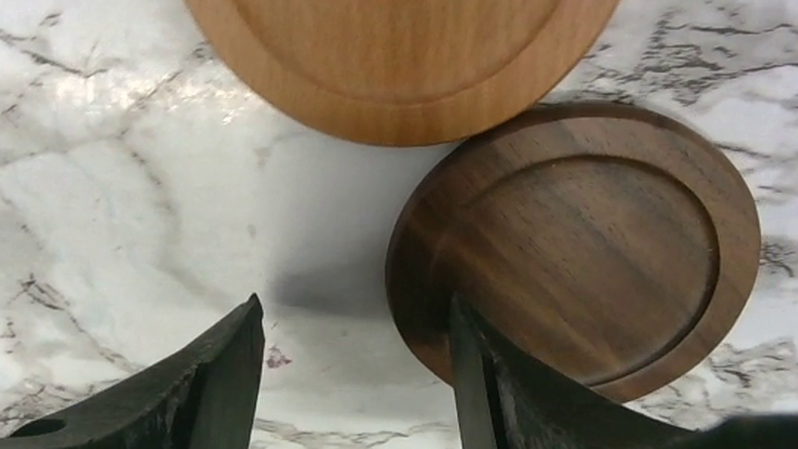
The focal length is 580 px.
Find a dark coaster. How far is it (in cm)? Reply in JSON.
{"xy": [582, 243], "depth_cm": 13.6}
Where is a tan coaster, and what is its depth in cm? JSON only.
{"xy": [404, 0], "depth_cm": 11.3}
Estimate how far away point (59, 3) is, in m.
0.124
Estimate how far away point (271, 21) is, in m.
0.117
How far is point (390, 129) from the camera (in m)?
0.126
